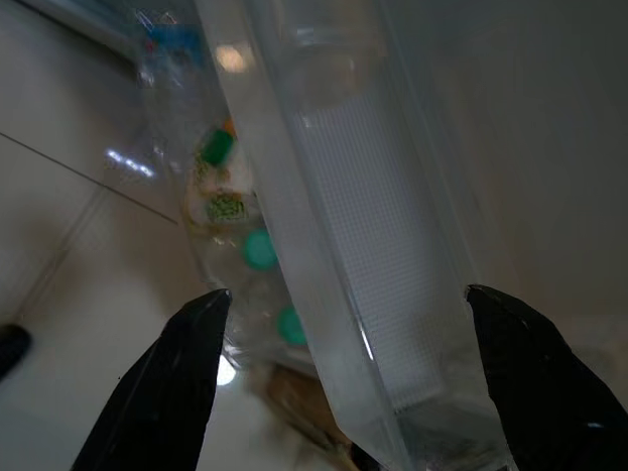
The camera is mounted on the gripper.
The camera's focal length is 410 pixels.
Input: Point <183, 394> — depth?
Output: 3.2 inches
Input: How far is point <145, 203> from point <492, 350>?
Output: 32.3 inches
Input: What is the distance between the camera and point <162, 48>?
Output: 16.9 inches
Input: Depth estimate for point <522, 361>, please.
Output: 3.3 inches
